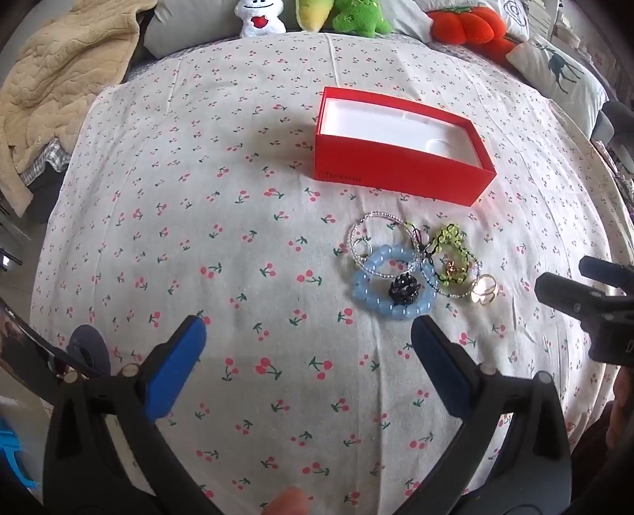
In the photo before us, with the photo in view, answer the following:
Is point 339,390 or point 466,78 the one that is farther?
point 466,78

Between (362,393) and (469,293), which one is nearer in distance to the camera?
(362,393)

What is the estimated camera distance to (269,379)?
15.0cm

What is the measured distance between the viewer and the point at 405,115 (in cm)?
22.3

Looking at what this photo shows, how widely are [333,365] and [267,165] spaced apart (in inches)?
7.58

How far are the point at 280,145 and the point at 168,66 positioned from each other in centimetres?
37.2

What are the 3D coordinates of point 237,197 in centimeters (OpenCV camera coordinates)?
(-6.4, -4.8, 21.7)

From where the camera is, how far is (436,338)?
81 millimetres

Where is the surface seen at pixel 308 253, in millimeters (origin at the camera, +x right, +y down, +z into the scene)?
(2, 3, 194)

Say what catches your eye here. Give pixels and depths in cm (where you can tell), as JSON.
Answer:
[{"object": "green bead bracelet", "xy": [452, 253]}, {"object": "open red box", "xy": [400, 174], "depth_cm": 20.3}, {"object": "pale blue bead bracelet", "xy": [390, 283]}, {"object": "cherry-print bedspread", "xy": [166, 206], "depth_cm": 21.9}, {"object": "gold ring", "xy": [485, 291]}, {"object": "clear seed-bead bracelet", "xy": [372, 241]}]

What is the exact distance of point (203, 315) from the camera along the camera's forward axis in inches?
6.82

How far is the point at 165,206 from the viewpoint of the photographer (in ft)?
0.721

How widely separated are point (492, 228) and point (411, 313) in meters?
0.139

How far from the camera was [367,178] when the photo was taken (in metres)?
0.217

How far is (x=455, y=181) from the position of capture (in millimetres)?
194

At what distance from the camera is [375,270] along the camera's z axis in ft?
0.618

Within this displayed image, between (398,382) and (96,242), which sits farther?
(96,242)
